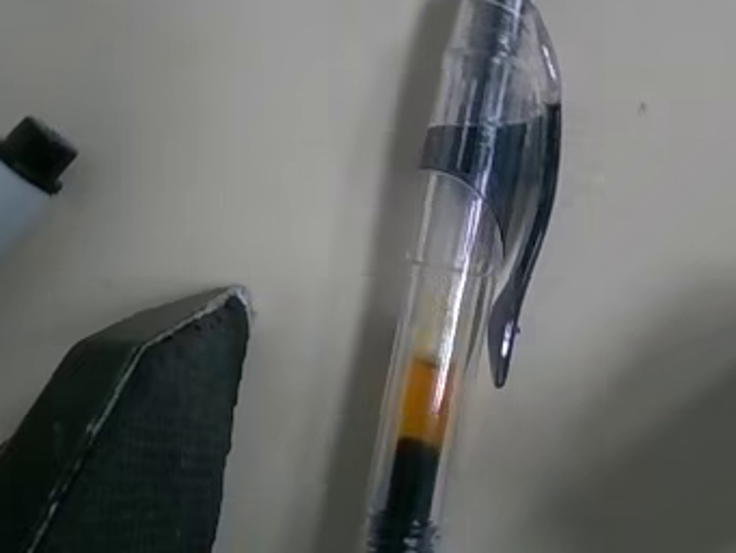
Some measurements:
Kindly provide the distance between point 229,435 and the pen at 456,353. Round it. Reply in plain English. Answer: They're about 0.03m apart.
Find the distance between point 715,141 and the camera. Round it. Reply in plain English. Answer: Looks like 0.10m.
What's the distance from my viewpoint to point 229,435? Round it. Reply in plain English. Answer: About 0.10m.
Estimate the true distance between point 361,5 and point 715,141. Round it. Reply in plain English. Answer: Around 0.05m.
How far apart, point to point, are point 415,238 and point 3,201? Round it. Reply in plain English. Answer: 0.04m
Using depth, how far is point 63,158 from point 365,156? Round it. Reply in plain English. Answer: They're about 0.03m apart.
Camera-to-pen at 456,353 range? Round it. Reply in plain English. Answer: Roughly 0.10m from the viewpoint.
